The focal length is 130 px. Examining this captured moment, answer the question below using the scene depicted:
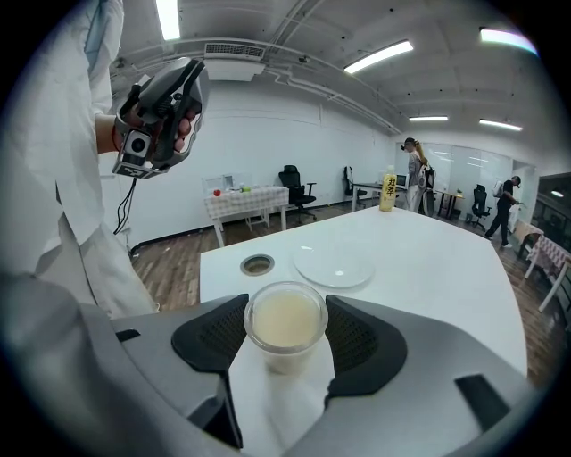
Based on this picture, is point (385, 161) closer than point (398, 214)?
No

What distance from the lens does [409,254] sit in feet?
0.826

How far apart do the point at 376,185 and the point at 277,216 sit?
2.011 metres

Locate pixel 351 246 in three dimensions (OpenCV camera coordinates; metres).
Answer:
(0.153, 0.039, 0.296)

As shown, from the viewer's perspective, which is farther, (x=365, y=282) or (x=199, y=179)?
(x=199, y=179)

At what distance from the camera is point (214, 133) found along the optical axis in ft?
6.223

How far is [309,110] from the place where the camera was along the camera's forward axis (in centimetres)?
241.4

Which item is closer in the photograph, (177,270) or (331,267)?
(331,267)

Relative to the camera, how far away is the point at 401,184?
1.664 meters

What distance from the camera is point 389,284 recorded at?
7.36 inches

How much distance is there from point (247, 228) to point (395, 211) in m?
2.206

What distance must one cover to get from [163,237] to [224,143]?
2110 millimetres

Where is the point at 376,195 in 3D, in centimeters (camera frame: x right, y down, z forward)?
(322.5, -122.8, 426.7)

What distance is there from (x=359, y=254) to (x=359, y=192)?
375.9 centimetres

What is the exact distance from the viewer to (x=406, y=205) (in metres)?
1.694

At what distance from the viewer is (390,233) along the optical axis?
352mm

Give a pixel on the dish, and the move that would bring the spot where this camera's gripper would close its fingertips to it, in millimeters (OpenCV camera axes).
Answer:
[335, 265], offset (97, 13, 133)

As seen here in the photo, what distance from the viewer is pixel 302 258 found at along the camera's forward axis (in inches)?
10.40
